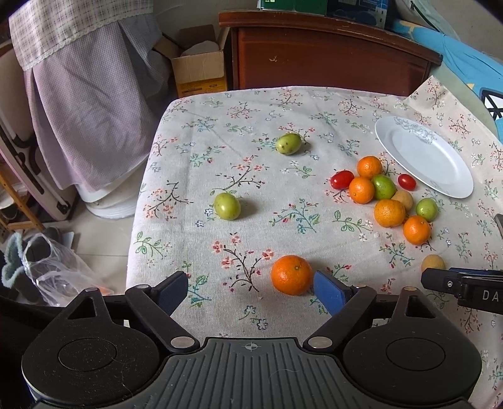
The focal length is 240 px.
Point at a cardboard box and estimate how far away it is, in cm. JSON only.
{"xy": [201, 69], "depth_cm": 46.3}
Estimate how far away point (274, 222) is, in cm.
22.6
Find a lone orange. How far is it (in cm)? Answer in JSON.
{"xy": [291, 274], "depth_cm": 16.8}
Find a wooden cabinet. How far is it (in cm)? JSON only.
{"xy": [327, 53], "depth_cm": 34.9}
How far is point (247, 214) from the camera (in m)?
0.232
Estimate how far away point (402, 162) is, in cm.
27.3
